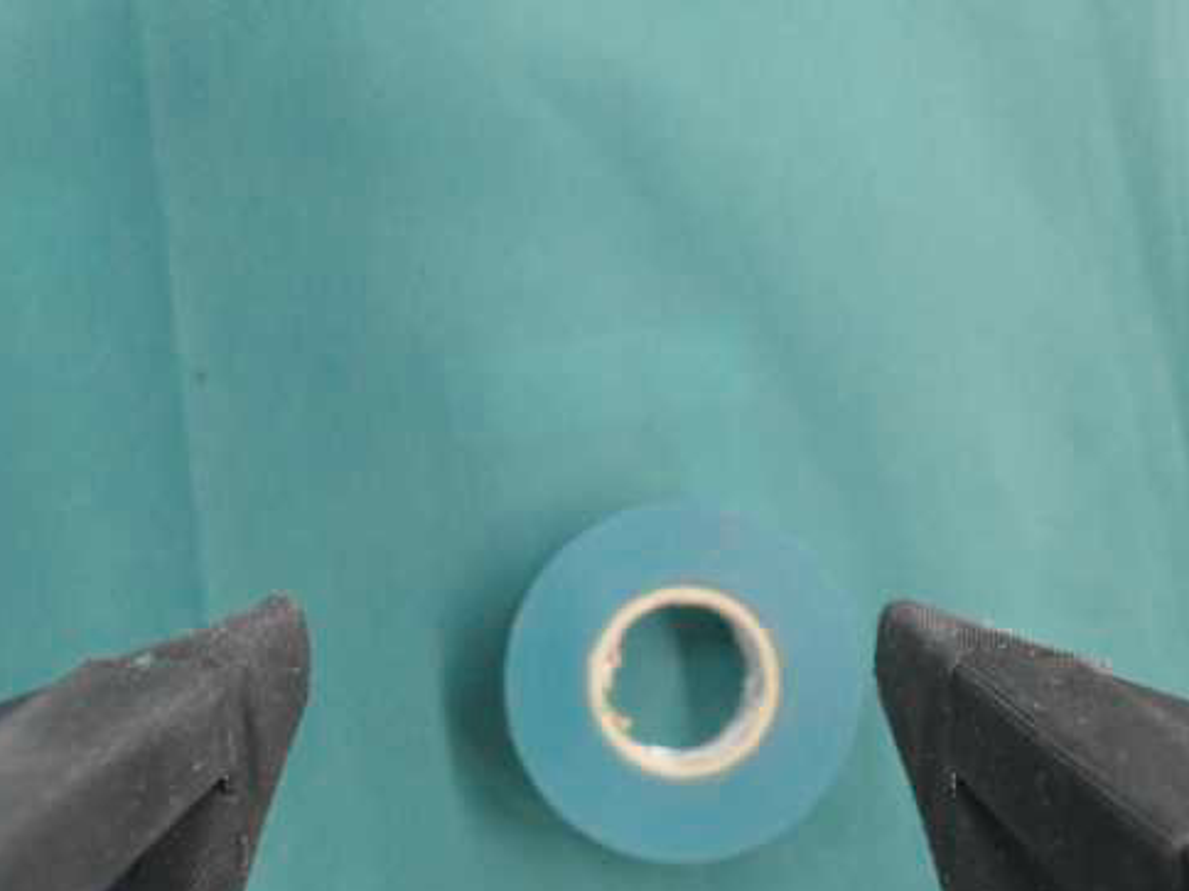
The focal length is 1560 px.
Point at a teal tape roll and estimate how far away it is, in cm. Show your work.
Pixel: (703, 803)
Edges: (512, 642), (853, 728)
Apparent size = sqrt((853 - 512)**2 + (728 - 642)**2) = 352 px
Physical size ~ 7.0 cm
Depth = focal length * physical size / apparent size = 1560 * 7.0 / 352 = 31.0 cm
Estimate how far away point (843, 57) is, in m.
0.33
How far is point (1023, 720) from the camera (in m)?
0.12
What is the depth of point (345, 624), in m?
0.32
